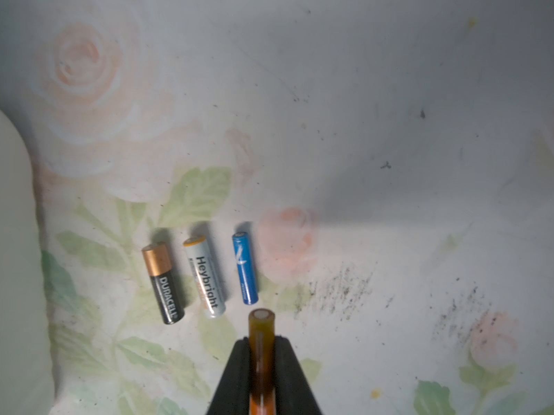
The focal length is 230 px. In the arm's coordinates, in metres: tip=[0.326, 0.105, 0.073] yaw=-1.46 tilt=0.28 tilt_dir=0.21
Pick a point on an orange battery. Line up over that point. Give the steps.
Orange battery: at (261, 323)
Spot straight below the gripper: (255, 345)
Error right in the image ≈ 0.003 m
Error up in the image ≈ 0.014 m
Image right, in the arm's axes = (cos(yaw), sin(yaw)) = (cos(-1.46), sin(-1.46)) = (0.111, -0.994)
Image up, in the arm's axes = (-sin(yaw), cos(yaw)) = (0.994, 0.111)
Move = error right * image right + error up * image up = 0.003 * (0.111, -0.994) + 0.014 * (0.994, 0.111) = (0.014, -0.001) m
Goal = tip + move = (0.326, 0.105) + (0.014, -0.001) = (0.340, 0.104) m
Length of the move = sqrt(0.014^2 + (-0.001)^2) = 0.014 m
Already lined up (within 0.02 m)? 0.014 < 0.02, so yes
